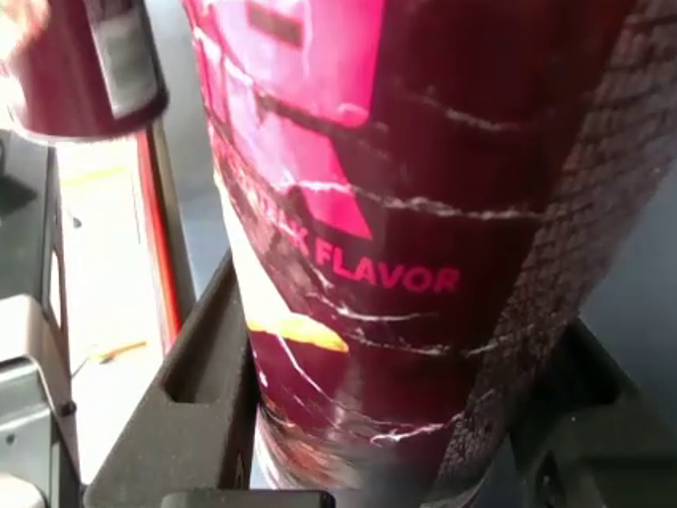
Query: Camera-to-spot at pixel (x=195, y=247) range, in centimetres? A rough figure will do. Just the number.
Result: 25
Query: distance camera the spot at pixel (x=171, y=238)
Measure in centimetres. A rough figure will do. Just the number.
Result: 25
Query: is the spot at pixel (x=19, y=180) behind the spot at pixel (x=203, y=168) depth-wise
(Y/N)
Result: Y
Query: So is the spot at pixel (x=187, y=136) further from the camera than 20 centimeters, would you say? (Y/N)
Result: Y
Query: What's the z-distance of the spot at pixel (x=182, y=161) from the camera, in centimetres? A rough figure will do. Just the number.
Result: 30
